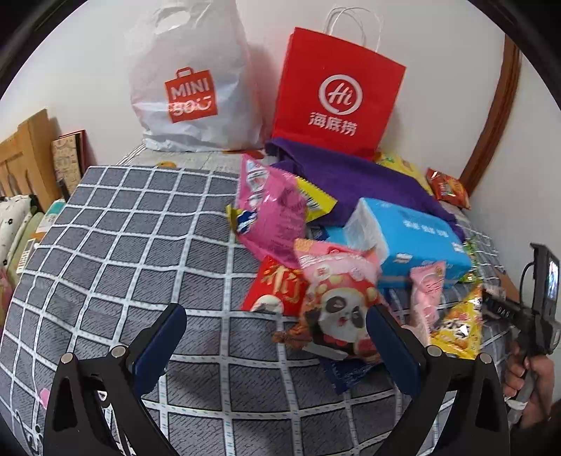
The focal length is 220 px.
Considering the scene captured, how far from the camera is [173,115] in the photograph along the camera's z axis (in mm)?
300

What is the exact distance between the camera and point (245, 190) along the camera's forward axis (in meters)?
0.21

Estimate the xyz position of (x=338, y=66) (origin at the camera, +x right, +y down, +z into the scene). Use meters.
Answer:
(0.113, -0.325, 0.283)

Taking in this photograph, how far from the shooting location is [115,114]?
0.39 meters

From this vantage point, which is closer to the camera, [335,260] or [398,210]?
[335,260]

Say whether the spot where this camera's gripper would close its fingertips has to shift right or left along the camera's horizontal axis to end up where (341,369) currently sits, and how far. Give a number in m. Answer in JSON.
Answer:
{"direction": "right", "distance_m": 0.044}

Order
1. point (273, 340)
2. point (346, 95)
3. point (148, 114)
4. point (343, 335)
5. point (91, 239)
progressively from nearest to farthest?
point (343, 335), point (273, 340), point (91, 239), point (148, 114), point (346, 95)

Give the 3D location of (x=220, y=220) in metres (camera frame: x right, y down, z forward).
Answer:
(-0.061, -0.026, 0.229)

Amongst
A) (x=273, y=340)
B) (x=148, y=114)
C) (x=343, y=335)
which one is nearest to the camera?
(x=343, y=335)

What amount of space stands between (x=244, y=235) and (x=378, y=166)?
360mm

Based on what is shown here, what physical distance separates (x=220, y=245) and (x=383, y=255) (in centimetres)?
15.3

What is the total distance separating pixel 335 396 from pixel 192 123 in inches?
16.55

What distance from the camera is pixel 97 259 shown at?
15.8 centimetres

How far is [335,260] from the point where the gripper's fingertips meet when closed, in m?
0.05

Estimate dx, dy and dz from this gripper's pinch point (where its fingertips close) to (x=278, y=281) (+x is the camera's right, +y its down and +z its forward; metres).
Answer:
(0.002, -0.006, 0.034)

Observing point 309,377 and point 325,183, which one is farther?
point 325,183

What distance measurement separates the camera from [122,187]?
0.23m

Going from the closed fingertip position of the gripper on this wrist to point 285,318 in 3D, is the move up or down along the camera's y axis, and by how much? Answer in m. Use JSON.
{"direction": "down", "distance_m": 0.024}

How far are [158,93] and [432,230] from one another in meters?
0.47

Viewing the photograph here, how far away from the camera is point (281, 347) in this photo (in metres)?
0.14

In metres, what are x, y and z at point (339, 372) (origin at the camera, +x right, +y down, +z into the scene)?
(0.043, 0.087, 0.123)

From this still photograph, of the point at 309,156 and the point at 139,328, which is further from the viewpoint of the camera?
the point at 309,156

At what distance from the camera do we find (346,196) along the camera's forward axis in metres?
0.33

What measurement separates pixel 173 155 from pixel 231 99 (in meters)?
0.15

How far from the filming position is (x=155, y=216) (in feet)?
0.71

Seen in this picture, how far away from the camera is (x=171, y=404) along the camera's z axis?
0.10 metres

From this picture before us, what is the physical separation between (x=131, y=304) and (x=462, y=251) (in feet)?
1.16
